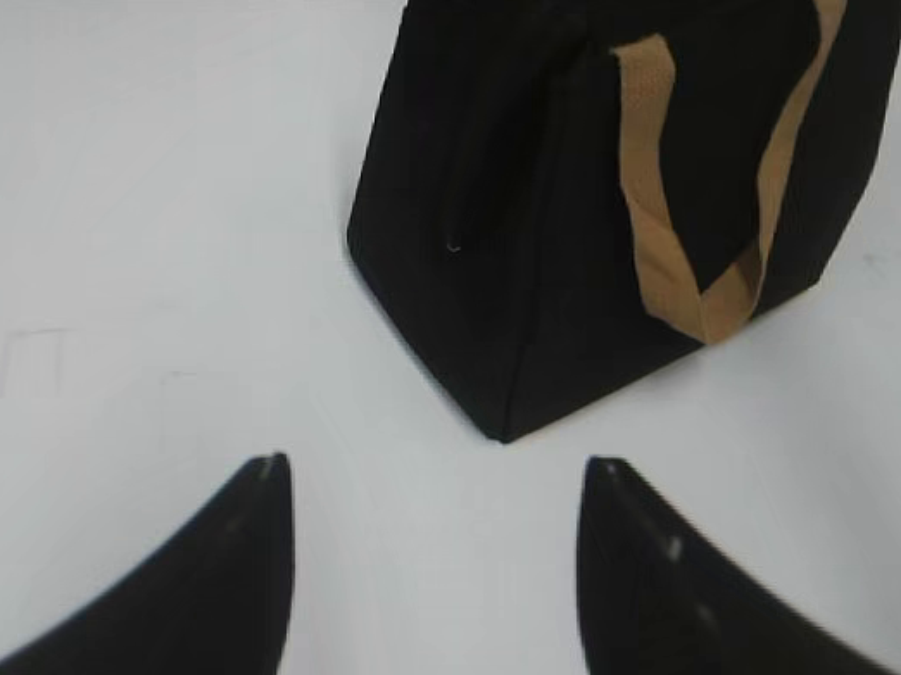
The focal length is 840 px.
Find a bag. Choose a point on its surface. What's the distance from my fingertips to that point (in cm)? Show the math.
Where the fingertips would meet: at (438, 520), depth ≈ 12.0 cm
Bag: at (622, 151), depth ≈ 30.9 cm
Ahead = object depth - fingertip depth = 30.9 - 12.0 = 18.9 cm
Right of the fingertips ≈ 7.0 cm
Down from the fingertips ≈ -8.4 cm
Distance = √(ahead² + right² + down²) = √(18.9² + 7.0² + (-8.4)²) = 21.8 cm
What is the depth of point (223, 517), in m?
0.098
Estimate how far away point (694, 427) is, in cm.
41.1
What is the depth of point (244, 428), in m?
0.391
